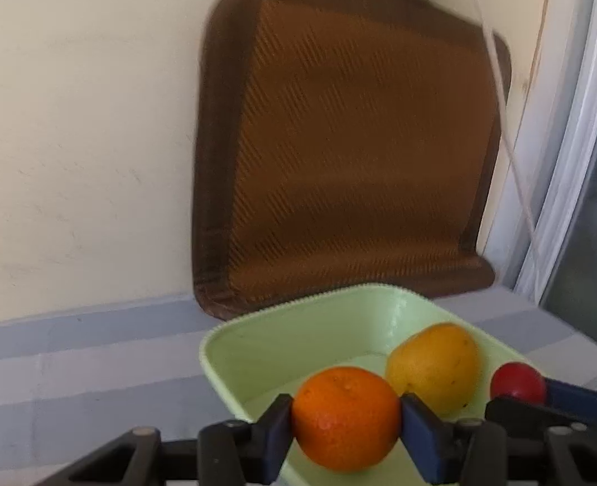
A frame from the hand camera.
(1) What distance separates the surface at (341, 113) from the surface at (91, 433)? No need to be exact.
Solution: Just about 33 cm.
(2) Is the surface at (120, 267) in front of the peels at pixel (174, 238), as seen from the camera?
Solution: I'd need a view that shows the peels, and this one doesn't.
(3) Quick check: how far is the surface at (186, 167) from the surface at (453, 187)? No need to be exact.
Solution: ~32 cm
